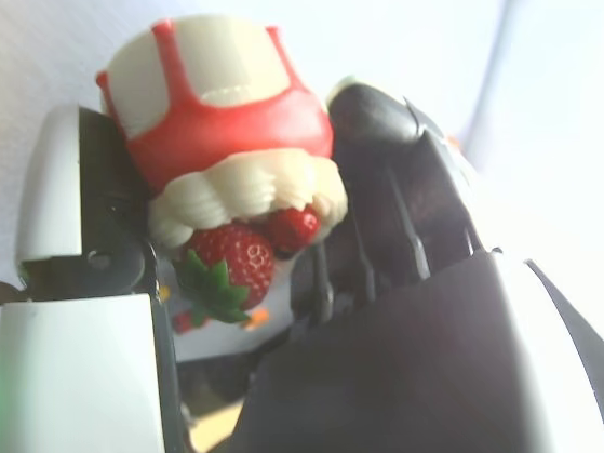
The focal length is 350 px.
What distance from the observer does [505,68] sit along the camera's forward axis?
1.168ft

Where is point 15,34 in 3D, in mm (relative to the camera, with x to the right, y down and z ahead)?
(-111, -75, 148)

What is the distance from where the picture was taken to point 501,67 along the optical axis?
0.358 metres

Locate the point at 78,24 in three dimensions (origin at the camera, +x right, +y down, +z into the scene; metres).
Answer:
(-0.092, -0.083, 0.157)

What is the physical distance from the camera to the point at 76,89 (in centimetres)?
17.6

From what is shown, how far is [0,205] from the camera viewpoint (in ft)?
0.672

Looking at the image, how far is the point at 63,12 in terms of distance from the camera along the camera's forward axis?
0.151 meters

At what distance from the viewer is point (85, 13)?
6.11 inches

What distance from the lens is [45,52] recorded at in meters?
0.158

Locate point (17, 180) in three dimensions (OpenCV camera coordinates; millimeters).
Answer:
(-149, -24, 197)

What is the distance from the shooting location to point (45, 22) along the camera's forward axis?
150mm

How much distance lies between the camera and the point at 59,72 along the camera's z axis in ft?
0.546
